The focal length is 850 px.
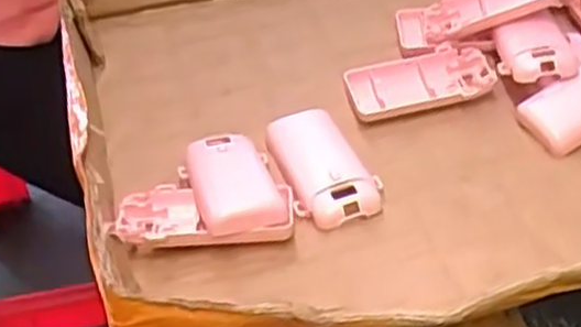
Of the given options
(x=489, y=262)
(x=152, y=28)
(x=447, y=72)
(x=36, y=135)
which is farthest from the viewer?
(x=36, y=135)

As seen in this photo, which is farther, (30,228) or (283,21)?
(30,228)

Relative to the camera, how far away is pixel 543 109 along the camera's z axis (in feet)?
1.684

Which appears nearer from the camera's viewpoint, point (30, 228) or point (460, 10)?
point (460, 10)

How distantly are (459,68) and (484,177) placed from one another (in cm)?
9.3

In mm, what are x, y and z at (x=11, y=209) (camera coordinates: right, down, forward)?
(-444, 73, 1400)

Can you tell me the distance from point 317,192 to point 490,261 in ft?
0.340

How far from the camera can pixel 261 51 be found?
0.581 metres

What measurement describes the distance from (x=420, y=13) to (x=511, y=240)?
20.7 centimetres

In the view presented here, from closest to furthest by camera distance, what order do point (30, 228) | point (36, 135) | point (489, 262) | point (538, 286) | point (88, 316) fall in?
1. point (538, 286)
2. point (489, 262)
3. point (36, 135)
4. point (88, 316)
5. point (30, 228)

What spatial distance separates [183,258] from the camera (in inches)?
18.28

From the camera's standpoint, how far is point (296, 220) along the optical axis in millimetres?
477

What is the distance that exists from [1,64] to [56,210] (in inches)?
21.81

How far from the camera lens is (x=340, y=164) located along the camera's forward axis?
0.487m

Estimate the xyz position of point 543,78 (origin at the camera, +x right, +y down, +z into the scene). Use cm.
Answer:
(15.6, -5.2, 51.5)

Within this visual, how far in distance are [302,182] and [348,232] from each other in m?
0.044

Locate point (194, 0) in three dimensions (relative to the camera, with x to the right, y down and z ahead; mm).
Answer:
(-71, -121, 634)

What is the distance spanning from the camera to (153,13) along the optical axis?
2.013ft

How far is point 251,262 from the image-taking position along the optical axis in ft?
1.495

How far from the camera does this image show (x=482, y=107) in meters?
0.537

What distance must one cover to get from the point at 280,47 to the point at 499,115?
0.159 m

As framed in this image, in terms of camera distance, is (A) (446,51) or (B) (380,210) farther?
(A) (446,51)

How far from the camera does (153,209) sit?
1.584 ft
